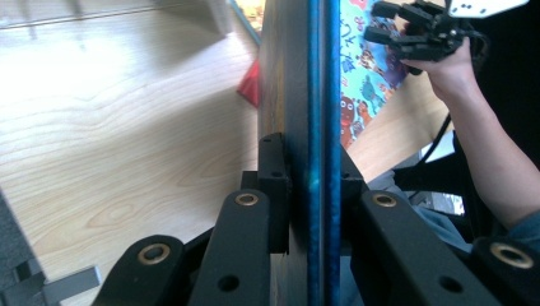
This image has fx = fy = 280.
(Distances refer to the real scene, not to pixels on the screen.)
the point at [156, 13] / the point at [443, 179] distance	0.604 m.
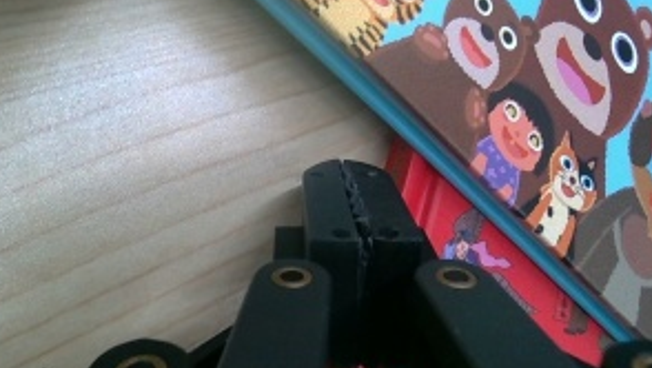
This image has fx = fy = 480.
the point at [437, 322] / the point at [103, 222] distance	0.063 m.
